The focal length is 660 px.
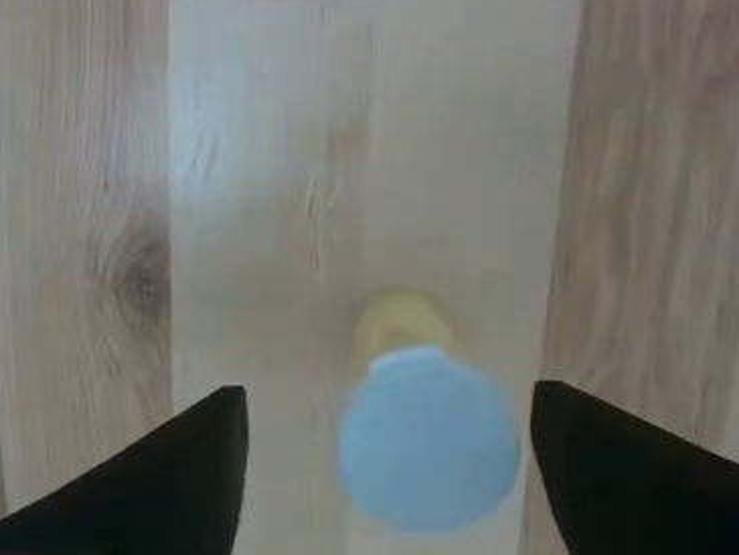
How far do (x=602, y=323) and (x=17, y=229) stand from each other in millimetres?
135

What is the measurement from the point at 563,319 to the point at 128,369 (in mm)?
101

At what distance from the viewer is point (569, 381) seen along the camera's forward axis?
15.5cm

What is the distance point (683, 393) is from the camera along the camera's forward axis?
157 mm

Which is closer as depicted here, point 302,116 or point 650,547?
point 650,547

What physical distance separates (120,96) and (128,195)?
2.1 cm

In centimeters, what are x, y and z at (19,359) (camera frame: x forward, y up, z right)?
(15.0, -1.9, -8.3)

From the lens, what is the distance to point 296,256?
0.482 feet

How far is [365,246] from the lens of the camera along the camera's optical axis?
0.482 ft

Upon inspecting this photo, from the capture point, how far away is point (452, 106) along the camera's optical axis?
142mm

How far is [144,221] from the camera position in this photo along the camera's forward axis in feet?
0.472

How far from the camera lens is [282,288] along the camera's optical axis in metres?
0.148

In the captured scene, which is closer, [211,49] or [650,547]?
[650,547]

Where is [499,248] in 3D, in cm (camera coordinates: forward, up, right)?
(14.9, 0.6, 2.8)

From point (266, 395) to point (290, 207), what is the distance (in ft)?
0.146

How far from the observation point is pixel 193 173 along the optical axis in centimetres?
14.2

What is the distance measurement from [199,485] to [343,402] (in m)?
0.077

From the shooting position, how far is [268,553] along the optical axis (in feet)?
0.527

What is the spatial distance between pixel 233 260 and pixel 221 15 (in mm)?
52

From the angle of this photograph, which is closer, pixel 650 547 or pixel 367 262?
pixel 650 547

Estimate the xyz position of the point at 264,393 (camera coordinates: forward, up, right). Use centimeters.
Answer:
(15.3, -2.7, -2.5)
